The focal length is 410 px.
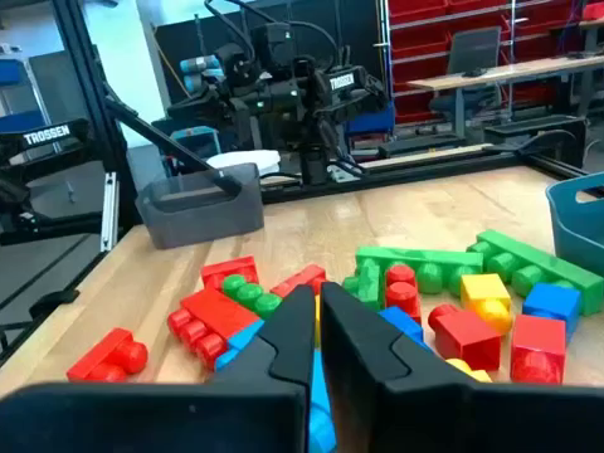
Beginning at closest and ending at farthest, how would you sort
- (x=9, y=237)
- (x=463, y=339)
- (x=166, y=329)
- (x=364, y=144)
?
(x=463, y=339)
(x=166, y=329)
(x=9, y=237)
(x=364, y=144)

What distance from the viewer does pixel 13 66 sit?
11.326 feet

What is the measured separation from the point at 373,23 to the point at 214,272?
4.593m

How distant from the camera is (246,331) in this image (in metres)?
0.344

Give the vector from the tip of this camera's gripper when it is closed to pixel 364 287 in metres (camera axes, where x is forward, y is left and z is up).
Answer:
(0.275, -0.054, -0.038)

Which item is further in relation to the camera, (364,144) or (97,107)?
(364,144)

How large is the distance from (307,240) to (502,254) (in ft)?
0.838

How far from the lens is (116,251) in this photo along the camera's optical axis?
2.159 ft

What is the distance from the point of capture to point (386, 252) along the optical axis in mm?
443

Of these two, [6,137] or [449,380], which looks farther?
[6,137]

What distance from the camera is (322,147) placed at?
2.404ft

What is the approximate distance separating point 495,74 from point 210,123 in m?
3.166

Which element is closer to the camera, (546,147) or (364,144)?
(546,147)

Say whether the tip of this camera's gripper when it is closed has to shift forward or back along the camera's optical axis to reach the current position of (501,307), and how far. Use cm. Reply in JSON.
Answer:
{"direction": "forward", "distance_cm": 22.5}

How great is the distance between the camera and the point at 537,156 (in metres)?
0.726

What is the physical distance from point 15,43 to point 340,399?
178.29 inches

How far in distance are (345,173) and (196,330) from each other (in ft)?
1.611

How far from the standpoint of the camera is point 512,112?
4200 millimetres

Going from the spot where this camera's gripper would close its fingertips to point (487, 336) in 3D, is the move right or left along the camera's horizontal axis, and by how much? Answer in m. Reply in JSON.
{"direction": "right", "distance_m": 0.129}

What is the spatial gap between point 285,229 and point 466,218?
0.258m

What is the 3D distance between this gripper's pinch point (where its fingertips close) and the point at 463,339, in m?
0.231

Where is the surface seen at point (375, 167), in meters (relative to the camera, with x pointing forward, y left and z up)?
(0.804, -0.142, 0.114)

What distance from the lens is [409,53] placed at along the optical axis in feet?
14.646

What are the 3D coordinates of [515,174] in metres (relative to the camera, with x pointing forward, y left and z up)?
(0.716, -0.362, 0.089)

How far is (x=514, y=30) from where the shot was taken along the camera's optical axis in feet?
13.868

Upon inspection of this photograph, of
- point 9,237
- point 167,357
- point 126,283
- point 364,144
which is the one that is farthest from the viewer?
point 364,144

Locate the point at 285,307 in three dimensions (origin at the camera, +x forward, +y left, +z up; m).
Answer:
(0.088, 0.004, -0.018)
